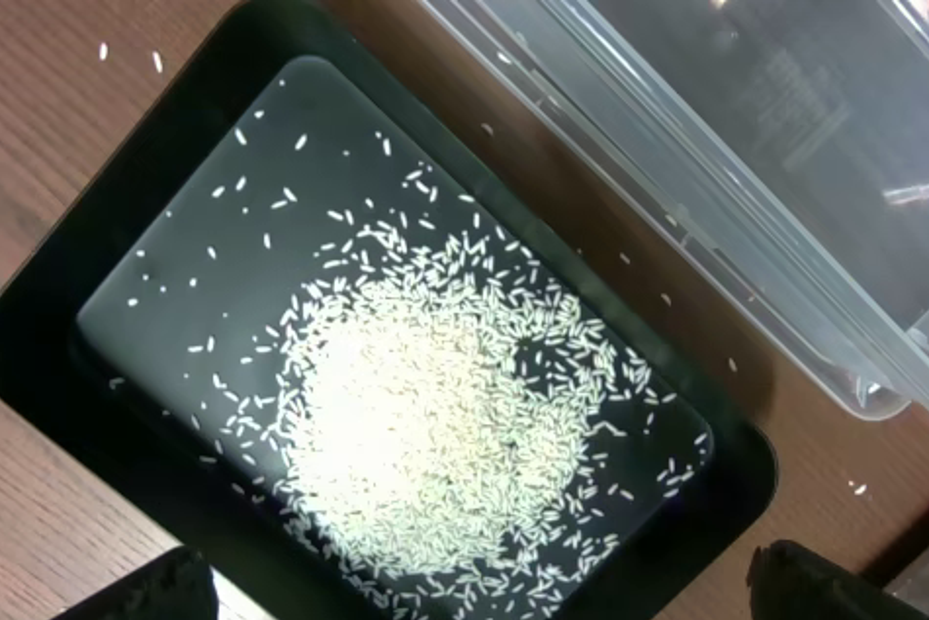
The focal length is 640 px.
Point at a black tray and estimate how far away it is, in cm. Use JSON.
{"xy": [32, 351], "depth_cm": 25.5}
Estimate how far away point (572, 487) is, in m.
0.288
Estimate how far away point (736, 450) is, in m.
0.276
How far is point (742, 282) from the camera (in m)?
0.272
